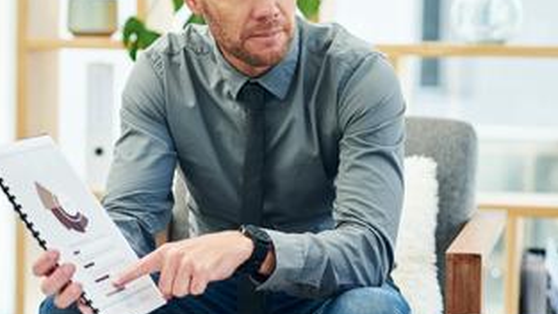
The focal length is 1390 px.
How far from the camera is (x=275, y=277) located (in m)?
2.12

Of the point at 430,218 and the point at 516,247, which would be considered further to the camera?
the point at 516,247

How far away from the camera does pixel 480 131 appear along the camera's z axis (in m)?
5.13

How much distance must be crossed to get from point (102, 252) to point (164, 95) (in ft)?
1.82

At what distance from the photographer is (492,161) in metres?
5.07

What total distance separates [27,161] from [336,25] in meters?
0.78

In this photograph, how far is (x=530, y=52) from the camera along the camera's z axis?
3.81 m

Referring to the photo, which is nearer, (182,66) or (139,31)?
(182,66)

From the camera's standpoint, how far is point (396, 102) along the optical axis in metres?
2.41

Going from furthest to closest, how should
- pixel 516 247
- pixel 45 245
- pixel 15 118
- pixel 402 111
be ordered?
pixel 15 118 → pixel 516 247 → pixel 402 111 → pixel 45 245

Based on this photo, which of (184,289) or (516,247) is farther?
(516,247)

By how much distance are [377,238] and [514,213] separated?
1350 millimetres

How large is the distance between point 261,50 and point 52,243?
58cm

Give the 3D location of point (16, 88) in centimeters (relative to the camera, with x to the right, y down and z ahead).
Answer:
(-76, -20, 401)

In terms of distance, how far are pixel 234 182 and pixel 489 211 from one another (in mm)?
756

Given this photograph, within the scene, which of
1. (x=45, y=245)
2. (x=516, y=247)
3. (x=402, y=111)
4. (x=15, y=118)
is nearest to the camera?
(x=45, y=245)

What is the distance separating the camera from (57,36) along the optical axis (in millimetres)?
4206

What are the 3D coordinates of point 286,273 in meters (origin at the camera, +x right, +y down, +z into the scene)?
(0.01, 0.18, 2.12)

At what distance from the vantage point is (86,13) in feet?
13.0

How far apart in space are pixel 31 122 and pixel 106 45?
0.35 metres

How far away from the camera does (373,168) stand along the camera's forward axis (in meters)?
2.31

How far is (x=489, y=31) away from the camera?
385 cm

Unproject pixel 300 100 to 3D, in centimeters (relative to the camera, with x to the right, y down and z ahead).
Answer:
(4, -10, 243)
